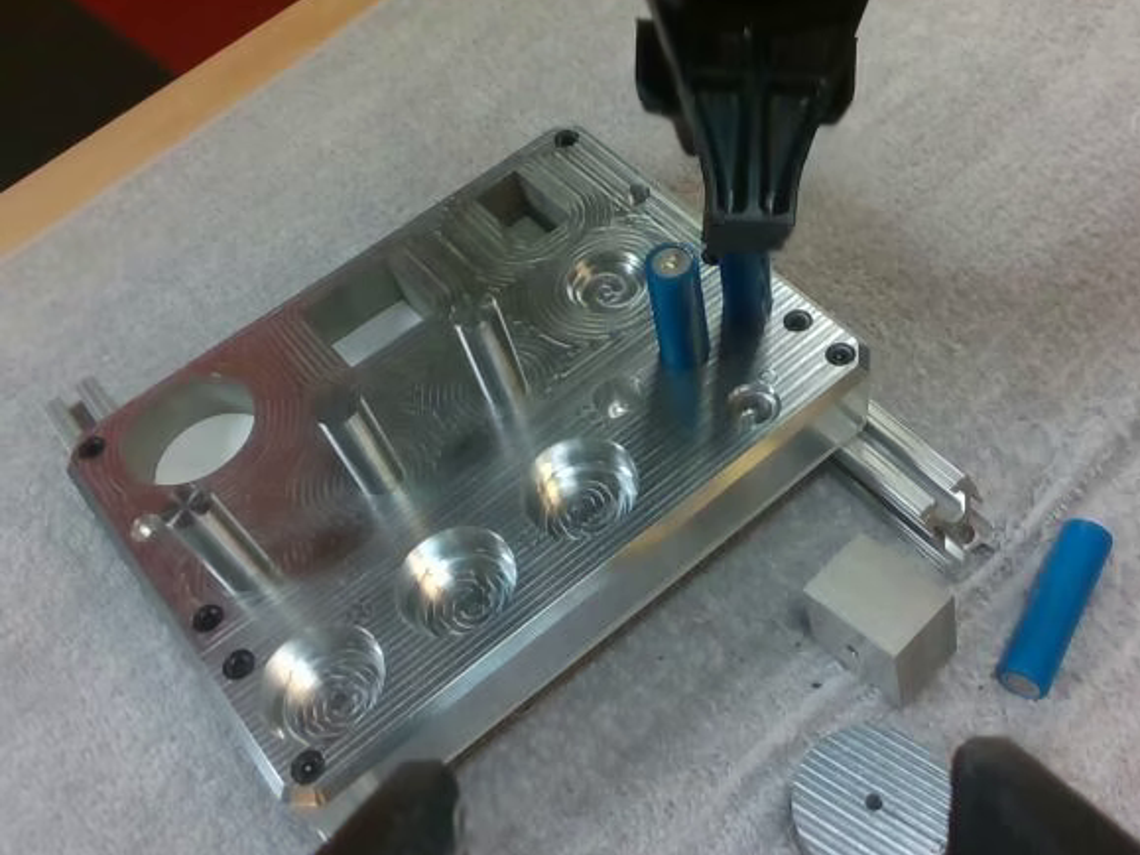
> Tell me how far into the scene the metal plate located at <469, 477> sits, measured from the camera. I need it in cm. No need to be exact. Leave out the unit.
42
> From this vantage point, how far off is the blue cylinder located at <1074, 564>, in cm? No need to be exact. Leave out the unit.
41
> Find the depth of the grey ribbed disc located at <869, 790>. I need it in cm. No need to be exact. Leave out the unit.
37
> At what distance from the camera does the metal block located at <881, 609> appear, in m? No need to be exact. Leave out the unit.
0.39
